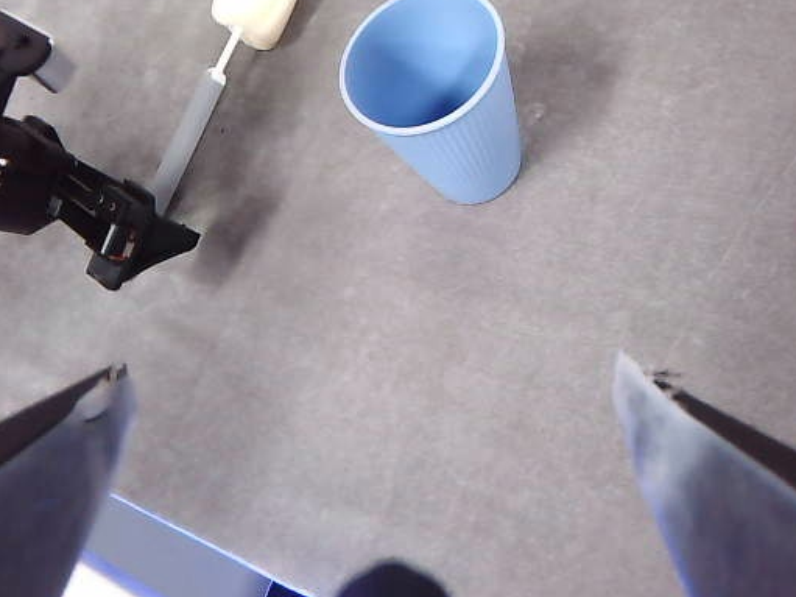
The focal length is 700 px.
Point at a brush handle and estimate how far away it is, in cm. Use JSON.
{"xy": [187, 136], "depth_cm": 50.3}
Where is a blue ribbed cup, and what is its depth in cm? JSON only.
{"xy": [422, 77], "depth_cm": 39.7}
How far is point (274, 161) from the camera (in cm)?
48.2
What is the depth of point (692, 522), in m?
0.093
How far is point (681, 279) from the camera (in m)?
0.355
